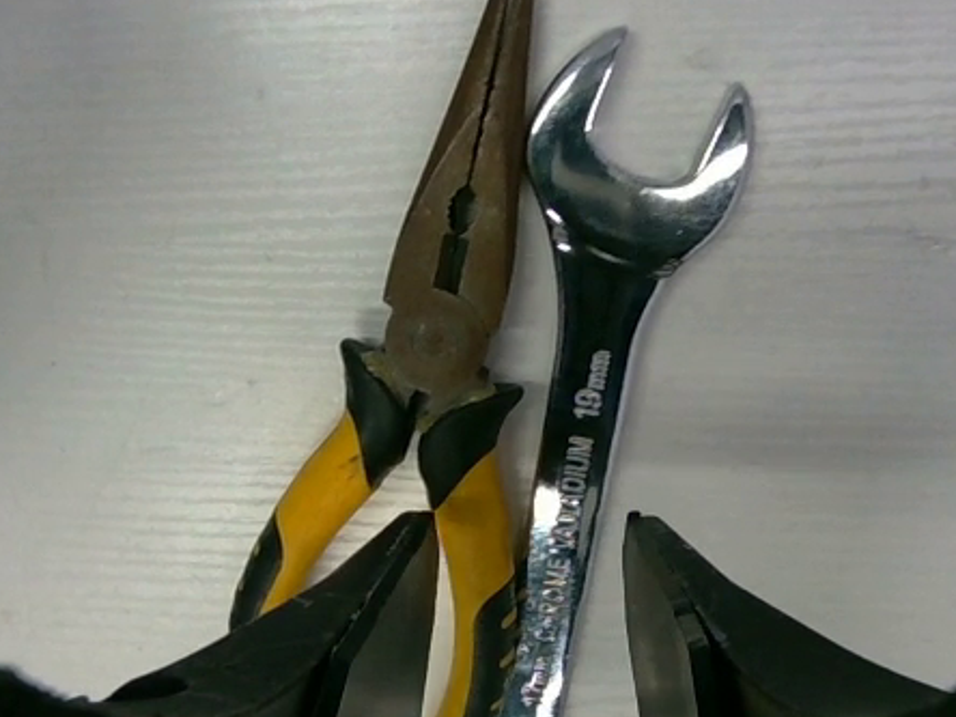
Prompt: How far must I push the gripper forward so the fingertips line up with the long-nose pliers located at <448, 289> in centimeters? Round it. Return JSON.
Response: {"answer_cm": 3}

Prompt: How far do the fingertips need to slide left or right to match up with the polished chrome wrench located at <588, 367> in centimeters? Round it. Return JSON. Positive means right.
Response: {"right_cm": 1}

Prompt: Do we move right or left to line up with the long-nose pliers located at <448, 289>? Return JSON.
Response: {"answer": "left"}

